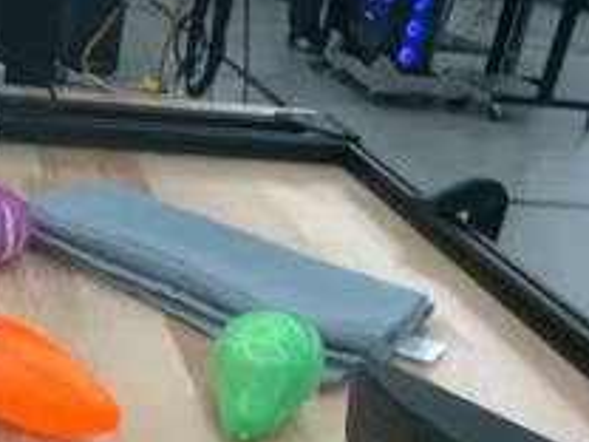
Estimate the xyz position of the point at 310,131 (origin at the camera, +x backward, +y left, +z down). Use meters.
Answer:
(-0.857, -0.010, -0.080)

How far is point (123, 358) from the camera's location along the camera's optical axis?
44.9 cm

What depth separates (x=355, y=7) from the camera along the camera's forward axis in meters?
5.055

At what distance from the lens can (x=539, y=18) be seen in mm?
5695

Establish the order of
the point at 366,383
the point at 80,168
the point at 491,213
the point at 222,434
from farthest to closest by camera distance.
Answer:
the point at 491,213
the point at 80,168
the point at 222,434
the point at 366,383

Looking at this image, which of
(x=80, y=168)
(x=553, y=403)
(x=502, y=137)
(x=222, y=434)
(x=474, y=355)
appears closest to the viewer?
(x=222, y=434)

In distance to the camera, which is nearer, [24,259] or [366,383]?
[366,383]

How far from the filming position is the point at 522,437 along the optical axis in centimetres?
9.0

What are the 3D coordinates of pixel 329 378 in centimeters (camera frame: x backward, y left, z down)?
(-46.9, -1.5, 7.8)

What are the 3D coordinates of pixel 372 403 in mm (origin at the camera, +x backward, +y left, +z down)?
(-103, -8, 20)

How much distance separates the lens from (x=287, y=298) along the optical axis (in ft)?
1.688

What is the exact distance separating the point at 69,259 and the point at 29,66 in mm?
625

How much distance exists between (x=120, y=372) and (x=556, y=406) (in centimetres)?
22.4

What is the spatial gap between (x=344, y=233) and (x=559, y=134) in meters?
4.521

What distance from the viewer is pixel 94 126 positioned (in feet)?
2.454

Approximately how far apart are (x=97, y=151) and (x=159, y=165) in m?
0.053

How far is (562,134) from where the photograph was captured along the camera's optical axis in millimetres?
5017

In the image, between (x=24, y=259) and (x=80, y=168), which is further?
(x=80, y=168)

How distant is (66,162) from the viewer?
703 millimetres

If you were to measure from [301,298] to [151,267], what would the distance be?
85 mm

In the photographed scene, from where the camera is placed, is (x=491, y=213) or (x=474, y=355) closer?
(x=474, y=355)

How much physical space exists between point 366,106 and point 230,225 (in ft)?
13.476

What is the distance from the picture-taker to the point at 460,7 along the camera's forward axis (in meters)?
5.530
